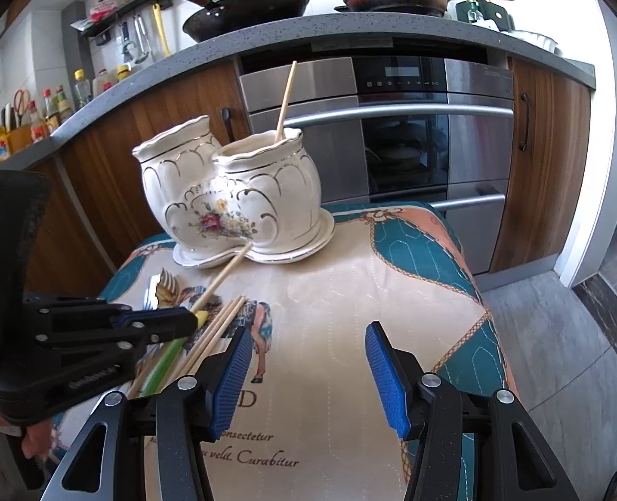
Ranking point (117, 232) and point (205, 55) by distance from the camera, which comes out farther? Point (117, 232)
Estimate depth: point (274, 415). 5.5 inches
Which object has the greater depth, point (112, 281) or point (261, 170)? Point (112, 281)
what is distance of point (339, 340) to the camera 6.9 inches
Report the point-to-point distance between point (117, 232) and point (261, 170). 21.4 inches
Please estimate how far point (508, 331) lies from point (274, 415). 32.7 inches
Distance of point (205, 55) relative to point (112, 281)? 15.1 inches
